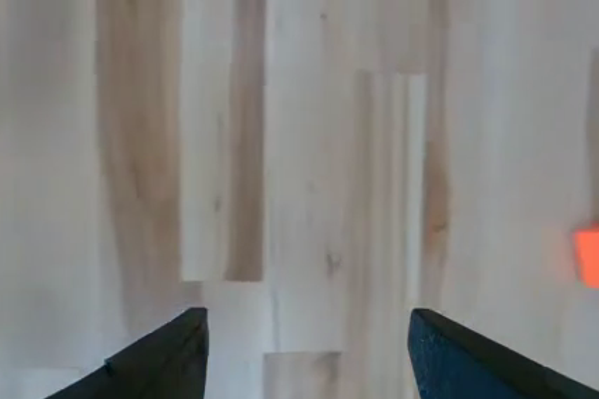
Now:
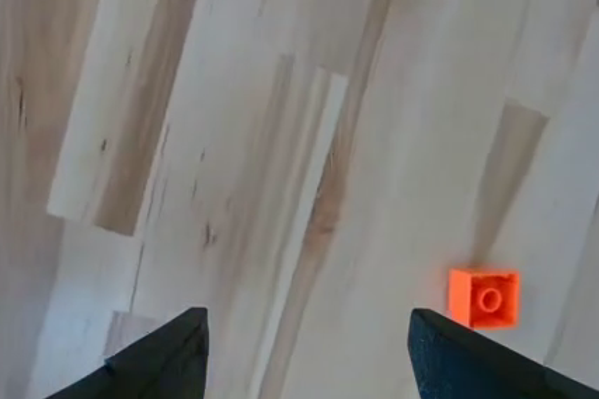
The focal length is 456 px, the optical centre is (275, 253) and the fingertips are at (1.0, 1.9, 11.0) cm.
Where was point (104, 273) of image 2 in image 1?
[245, 321]
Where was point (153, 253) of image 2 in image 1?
[284, 292]
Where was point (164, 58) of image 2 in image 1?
[250, 110]
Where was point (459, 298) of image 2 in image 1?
[593, 259]
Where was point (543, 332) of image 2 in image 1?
out of view
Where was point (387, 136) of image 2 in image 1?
[478, 121]
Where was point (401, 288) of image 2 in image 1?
[529, 266]
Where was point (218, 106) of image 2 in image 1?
[310, 139]
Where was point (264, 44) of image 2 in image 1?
[338, 65]
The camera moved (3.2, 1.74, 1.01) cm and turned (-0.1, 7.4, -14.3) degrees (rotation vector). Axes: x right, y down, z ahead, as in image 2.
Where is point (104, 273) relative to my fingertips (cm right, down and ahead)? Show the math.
Match in image 1: (245, 321)
Lens distortion: small
Without the rotation = (245, 321) rotated by (0.1, -7.4, 14.3) degrees = (169, 304)
Parallax in x = 169 - 104 = 65 px
Pixels from centre = 169 - 275 = -106 px
Depth = (focal length · move right - pixels from centre · move ahead) / parallax = (456 · 3.2 - (-106) · 1.01) / 65 = (1459.2 - (-107.06)) / 65 = 1566.26 / 65 = 24.1 cm
Right of the camera = (x - centre x) · depth / focal length = (104 - 275) · 24.1 / 456 = -9.0 cm
Down from the camera = (y - centre y) · depth / focal length = (273 - 253) · 24.1 / 456 = 1.1 cm
Offset = (right, down, depth) - fingertips = (-9.0, 1.1, 24.1) - (1.0, 1.9, 11.0) = (-10.0, -0.8, 13.1) cm
Between the fingers? no
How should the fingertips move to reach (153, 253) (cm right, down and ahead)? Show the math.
Match in image 1: (284, 292)
Lens distortion: small
Without the rotation = (284, 292) rotated by (0.1, -7.4, 14.3) degrees = (216, 285)
Parallax in x = 216 - 153 = 63 px
Pixels from centre = 216 - 275 = -59 px
Depth = (focal length · move right - pixels from centre · move ahead) / parallax = (456 · 3.2 - (-59) · 1.01) / 63 = (1459.2 - (-59.59)) / 63 = 1518.79 / 63 = 24.1 cm
Right of the camera = (x - centre x) · depth / focal length = (153 - 275) · 24.1 / 456 = -6.4 cm
Down from the camera = (y - centre y) · depth / focal length = (253 - 253) · 24.1 / 456 = 0.0 cm
Offset = (right, down, depth) - fingertips = (-6.4, 0.0, 24.1) - (1.0, 1.9, 11.0) = (-7.4, -1.9, 13.1) cm
Between the fingers? no
